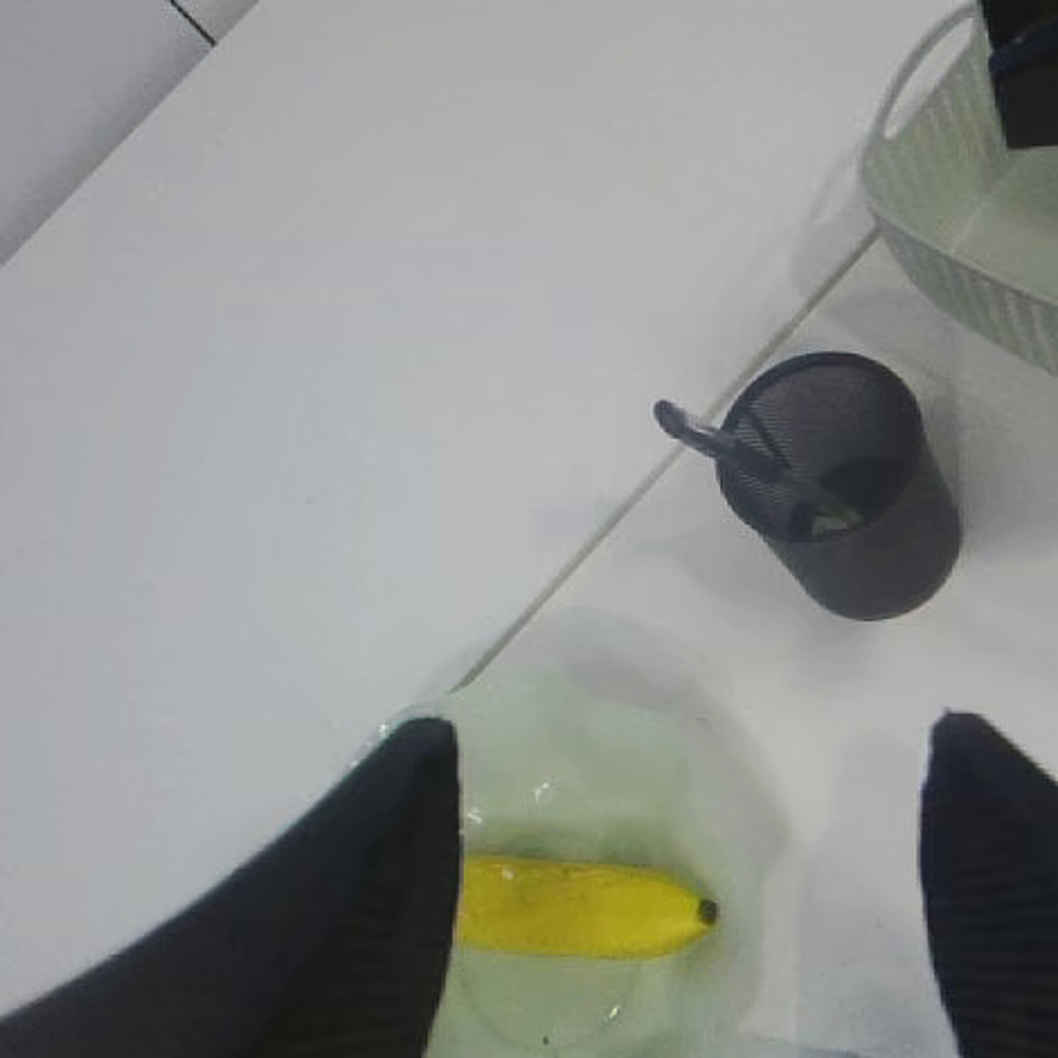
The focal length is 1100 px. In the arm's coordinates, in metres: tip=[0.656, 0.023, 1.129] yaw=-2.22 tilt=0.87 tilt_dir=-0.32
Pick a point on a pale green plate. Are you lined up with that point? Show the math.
Pale green plate: at (624, 746)
Where the gripper would land if lowered vertically: (1016, 970)
Error right in the picture: about -0.150 m
Error up in the picture: about 0.088 m
Picture right, in the arm's axes = (cos(yaw), sin(yaw)) = (cos(-2.22), sin(-2.22)) = (-0.605, -0.797)
Picture up, in the arm's axes = (-sin(yaw), cos(yaw)) = (0.797, -0.605)
Move = error right * picture right + error up * picture up = -0.150 * (-0.605, -0.797) + 0.088 * (0.797, -0.605) = (0.161, 0.066) m
New position = tip + move = (0.656, 0.023) + (0.161, 0.066) = (0.817, 0.089) m
Length of the move = sqrt(0.161^2 + 0.066^2) = 0.174 m
Lined up (within 0.02 m)? 0.174 >= 0.02, so no
